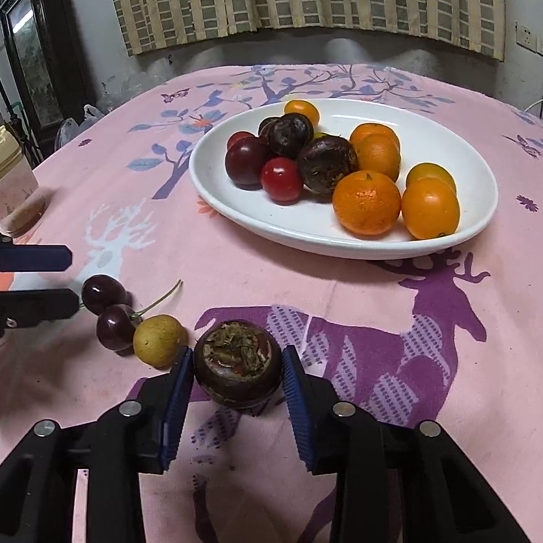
1. Poking the white plate at (468, 168) so it moves toward the image's vertical centre line: left or right side?
right
2. After spinning the image a half circle, would the white plate at (468, 168) lie left or right of centre?
left
